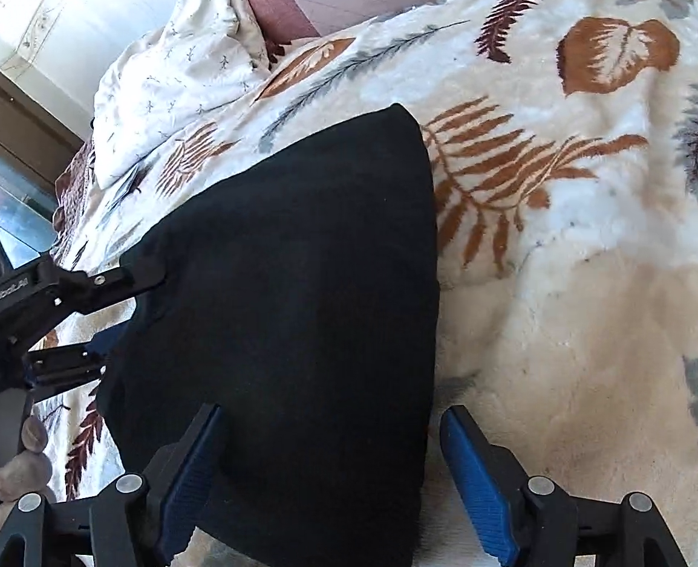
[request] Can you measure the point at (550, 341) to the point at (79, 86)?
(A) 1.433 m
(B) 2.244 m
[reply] A
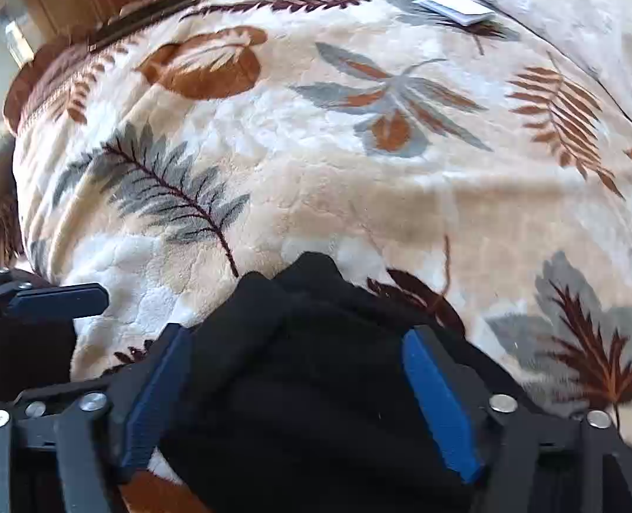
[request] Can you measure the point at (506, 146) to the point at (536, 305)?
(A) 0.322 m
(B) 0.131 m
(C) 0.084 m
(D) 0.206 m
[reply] B
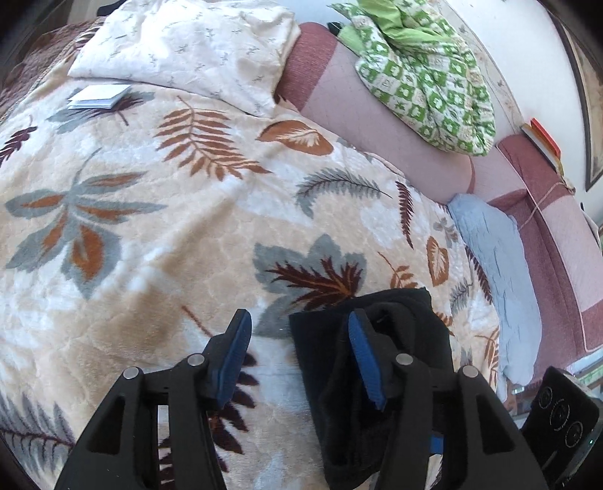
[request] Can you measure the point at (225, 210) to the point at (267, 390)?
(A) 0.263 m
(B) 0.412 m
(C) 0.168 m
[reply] C
